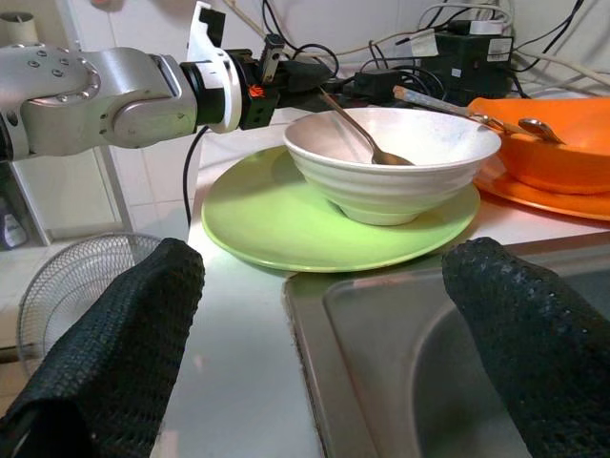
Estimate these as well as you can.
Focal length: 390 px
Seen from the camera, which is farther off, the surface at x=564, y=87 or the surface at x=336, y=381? the surface at x=564, y=87
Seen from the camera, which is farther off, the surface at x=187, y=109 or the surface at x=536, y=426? the surface at x=187, y=109
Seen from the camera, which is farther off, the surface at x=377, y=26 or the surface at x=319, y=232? the surface at x=377, y=26
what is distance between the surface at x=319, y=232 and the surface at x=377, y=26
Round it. 62 cm
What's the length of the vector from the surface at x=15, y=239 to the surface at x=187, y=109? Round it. 131 cm
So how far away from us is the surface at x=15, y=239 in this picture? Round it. 125 cm
